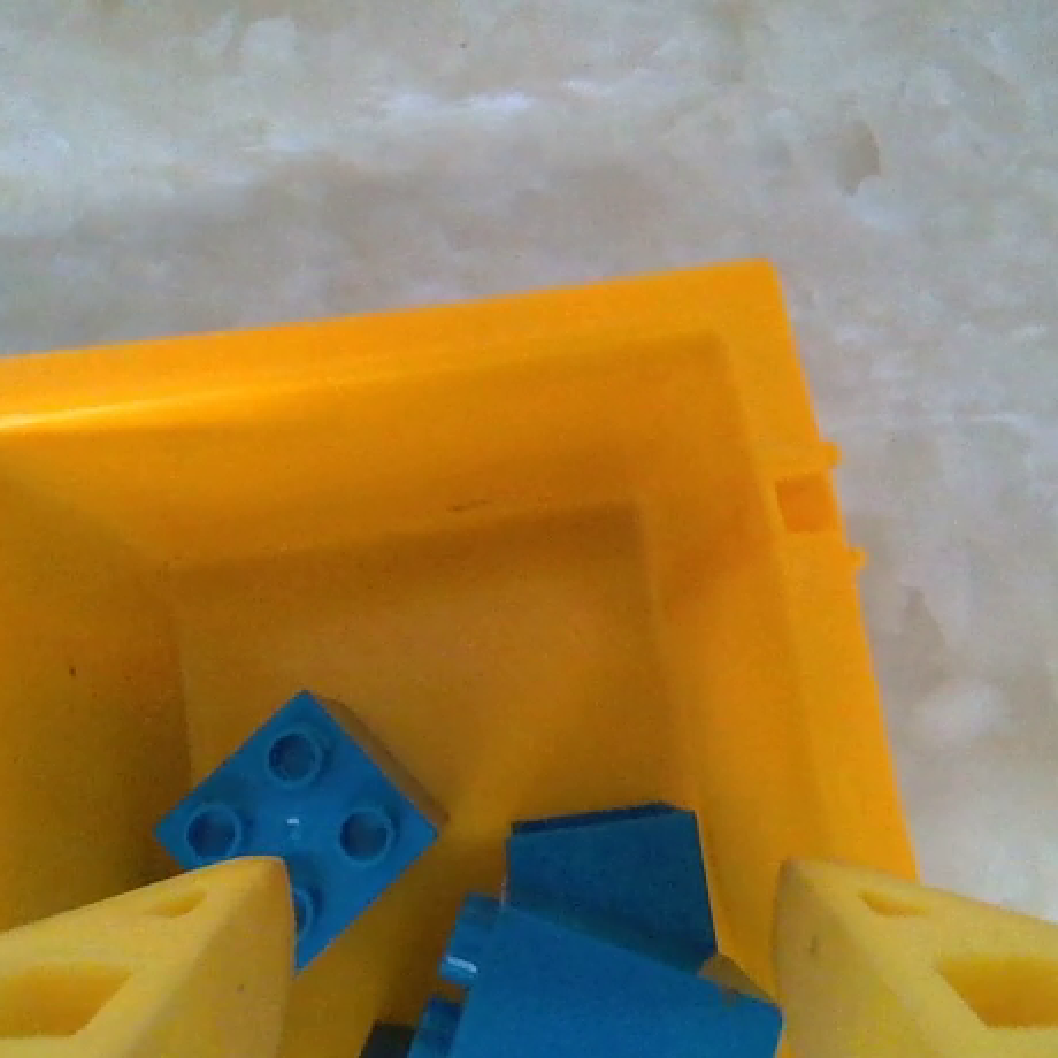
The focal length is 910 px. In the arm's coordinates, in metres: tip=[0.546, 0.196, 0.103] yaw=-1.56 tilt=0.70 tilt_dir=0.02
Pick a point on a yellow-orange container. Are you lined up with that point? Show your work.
Yellow-orange container: at (371, 392)
Going straight down, the gripper lands at: (536, 864)
Error right in the picture ≈ -0.021 m
Error up in the picture ≈ 0.062 m
Picture right, in the arm's axes = (cos(yaw), sin(yaw)) = (cos(-1.56), sin(-1.56)) = (0.011, -1.000)
Picture up, in the arm's axes = (-sin(yaw), cos(yaw)) = (1.000, 0.011)
Move = error right × picture right + error up × picture up = -0.021 × (0.011, -1.000) + 0.062 × (1.000, 0.011) = (0.062, 0.022) m
New position = tip + move = (0.546, 0.196) + (0.062, 0.022) = (0.608, 0.218) m
Distance to move = √(0.062² + 0.022²) = 0.066 m
Lined up (within 0.02 m)? 0.066 ≥ 0.02, so no
